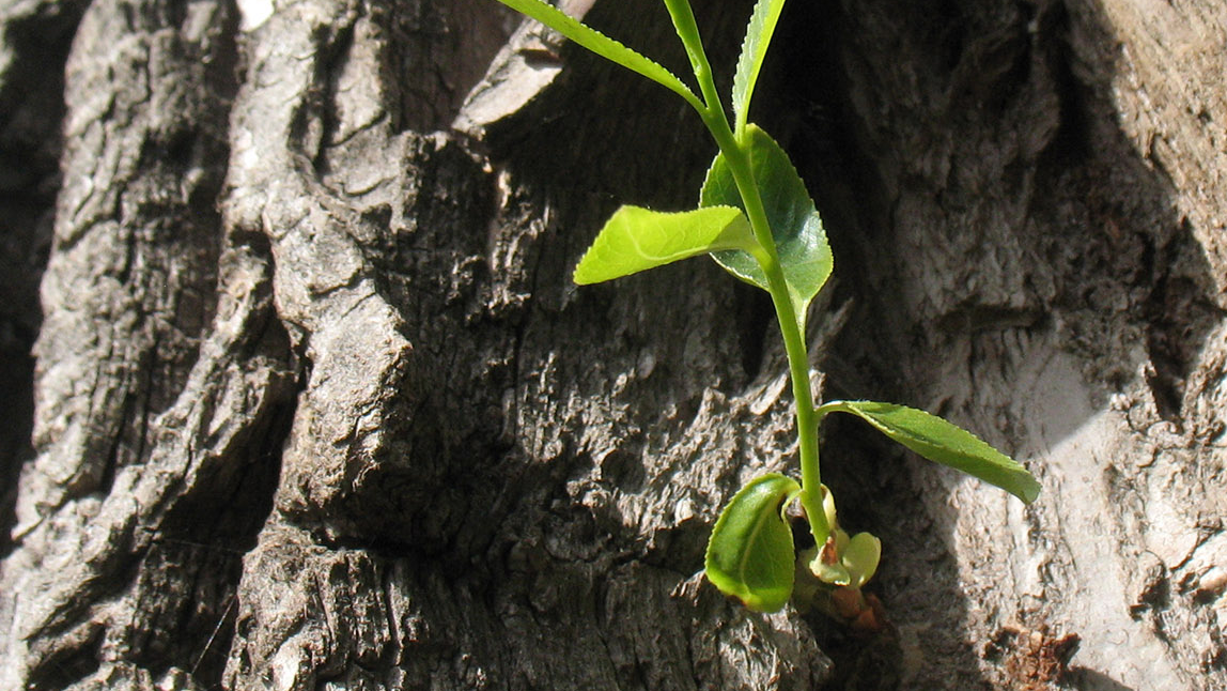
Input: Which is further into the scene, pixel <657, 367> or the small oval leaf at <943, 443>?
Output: Pixel <657, 367>.
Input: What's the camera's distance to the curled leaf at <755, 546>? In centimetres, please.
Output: 17.4 cm.
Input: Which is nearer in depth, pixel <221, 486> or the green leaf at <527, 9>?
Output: The green leaf at <527, 9>.
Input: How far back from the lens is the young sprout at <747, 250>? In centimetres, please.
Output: 16.4 cm.
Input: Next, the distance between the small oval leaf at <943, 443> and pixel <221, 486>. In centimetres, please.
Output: 9.8 cm.
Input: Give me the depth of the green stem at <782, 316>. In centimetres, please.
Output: 17.1 cm.
